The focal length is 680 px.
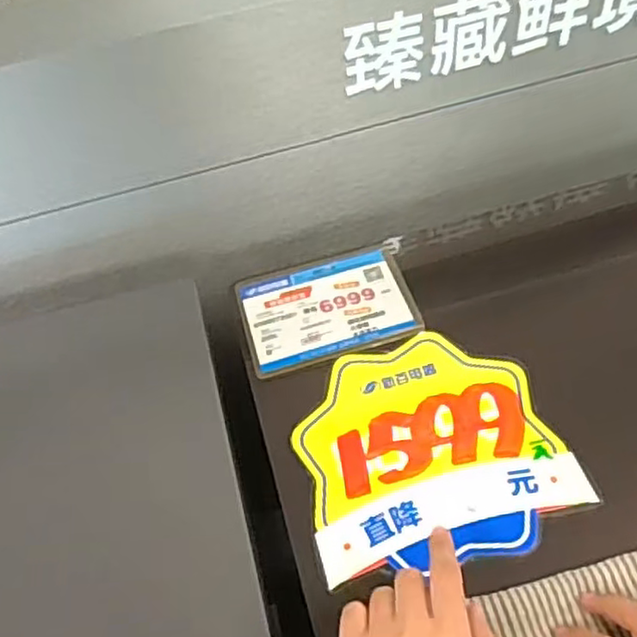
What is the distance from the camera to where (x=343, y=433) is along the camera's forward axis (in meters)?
0.551

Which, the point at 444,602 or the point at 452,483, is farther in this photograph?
the point at 452,483

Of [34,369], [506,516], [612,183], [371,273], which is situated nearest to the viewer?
[506,516]

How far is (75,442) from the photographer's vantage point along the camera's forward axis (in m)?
0.915

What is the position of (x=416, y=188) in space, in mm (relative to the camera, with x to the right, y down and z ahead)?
(117, -155, 810)

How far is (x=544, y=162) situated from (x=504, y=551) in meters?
0.523

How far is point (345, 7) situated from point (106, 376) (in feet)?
1.746

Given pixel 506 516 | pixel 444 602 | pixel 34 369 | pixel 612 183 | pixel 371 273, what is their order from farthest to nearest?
pixel 612 183
pixel 34 369
pixel 371 273
pixel 506 516
pixel 444 602

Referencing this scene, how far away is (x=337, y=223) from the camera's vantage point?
815mm

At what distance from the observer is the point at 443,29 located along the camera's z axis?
653mm

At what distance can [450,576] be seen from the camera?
0.399 metres

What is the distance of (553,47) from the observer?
70.2 cm

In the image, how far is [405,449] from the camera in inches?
21.21

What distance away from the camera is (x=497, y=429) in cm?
53.8

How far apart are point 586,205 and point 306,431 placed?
58.1 centimetres

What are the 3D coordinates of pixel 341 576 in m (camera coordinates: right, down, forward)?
(0.016, 0.183, 0.485)

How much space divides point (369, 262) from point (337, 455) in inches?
8.12

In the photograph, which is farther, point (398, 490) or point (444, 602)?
point (398, 490)

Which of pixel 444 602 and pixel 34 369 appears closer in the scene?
pixel 444 602

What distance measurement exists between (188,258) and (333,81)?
0.881 ft

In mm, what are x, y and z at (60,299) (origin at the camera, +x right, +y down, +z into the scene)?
(-296, -21, 784)

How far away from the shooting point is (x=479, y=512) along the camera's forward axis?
50.1 cm

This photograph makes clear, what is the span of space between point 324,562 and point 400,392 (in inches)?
5.95
